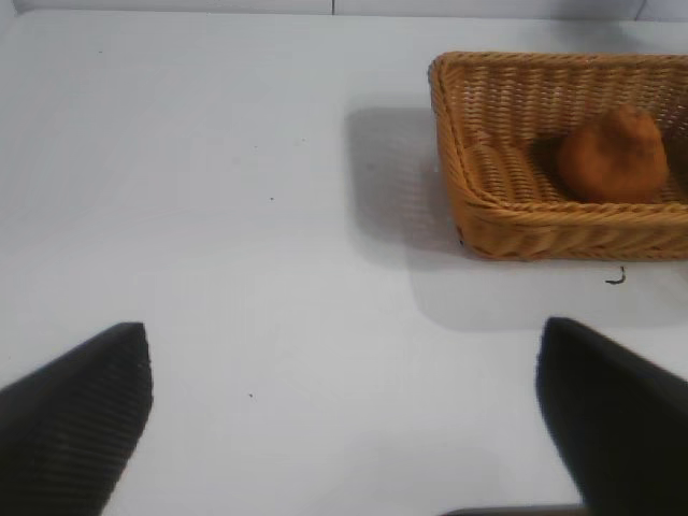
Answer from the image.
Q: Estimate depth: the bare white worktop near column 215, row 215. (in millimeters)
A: Approximately 473 millimeters.
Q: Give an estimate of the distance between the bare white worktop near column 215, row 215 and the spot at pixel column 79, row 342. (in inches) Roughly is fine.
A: Approximately 6 inches.
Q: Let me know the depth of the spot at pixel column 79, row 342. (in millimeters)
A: Approximately 395 millimeters.
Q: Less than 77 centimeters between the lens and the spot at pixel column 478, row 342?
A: Yep.
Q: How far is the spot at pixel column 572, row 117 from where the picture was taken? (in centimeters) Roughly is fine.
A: Approximately 52 centimeters.
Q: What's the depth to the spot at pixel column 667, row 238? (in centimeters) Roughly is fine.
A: Approximately 39 centimeters.
